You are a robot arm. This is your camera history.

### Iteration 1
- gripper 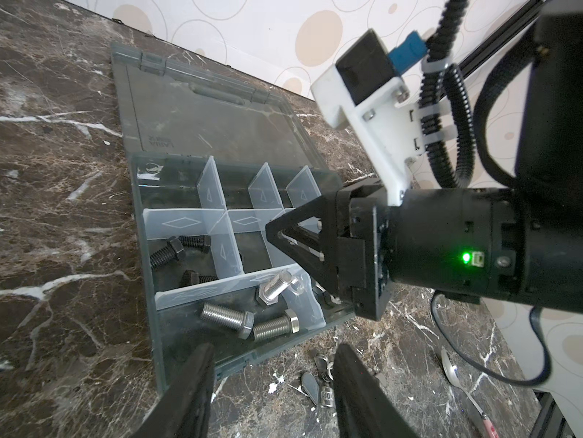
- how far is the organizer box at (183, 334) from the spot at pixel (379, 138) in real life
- about 8.6 inches

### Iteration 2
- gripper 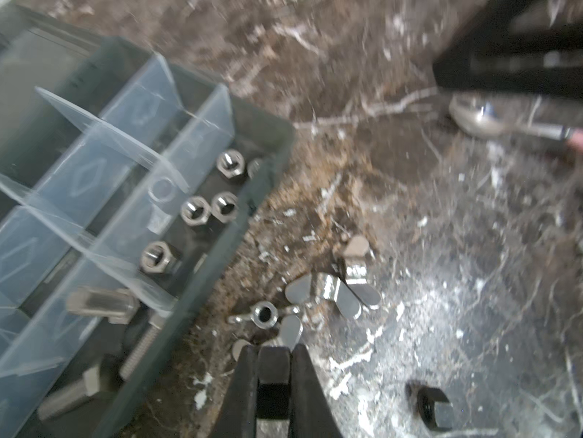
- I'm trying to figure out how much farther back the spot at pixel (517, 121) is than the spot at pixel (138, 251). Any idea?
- about 3.0 inches
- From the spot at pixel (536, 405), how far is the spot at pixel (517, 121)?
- about 8.9 inches

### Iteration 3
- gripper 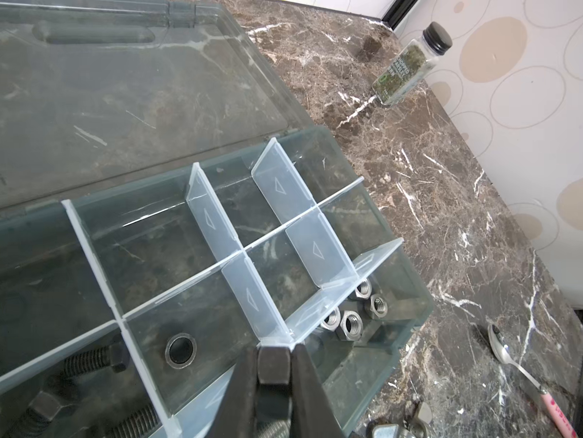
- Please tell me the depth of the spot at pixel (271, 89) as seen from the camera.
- about 11.9 inches
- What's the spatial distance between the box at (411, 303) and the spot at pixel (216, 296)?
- about 7.4 inches
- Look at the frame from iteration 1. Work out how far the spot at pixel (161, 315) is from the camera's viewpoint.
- about 8.4 inches
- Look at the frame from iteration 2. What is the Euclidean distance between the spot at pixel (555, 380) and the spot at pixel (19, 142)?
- about 17.2 inches
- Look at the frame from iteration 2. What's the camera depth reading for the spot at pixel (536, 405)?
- about 7.1 inches
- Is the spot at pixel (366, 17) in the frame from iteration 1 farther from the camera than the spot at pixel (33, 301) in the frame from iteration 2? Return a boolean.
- true
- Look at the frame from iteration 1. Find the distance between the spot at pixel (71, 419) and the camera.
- about 6.2 inches
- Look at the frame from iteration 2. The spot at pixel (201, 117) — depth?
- about 6.9 inches
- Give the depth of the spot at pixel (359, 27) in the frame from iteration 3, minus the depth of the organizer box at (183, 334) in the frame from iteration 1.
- 11.1 inches
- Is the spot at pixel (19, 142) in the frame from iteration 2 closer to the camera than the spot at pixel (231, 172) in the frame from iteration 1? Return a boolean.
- true
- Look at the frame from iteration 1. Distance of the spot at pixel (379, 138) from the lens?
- about 6.0 inches
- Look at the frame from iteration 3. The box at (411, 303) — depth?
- about 9.9 inches
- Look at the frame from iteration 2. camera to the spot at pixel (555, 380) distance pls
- about 7.4 inches
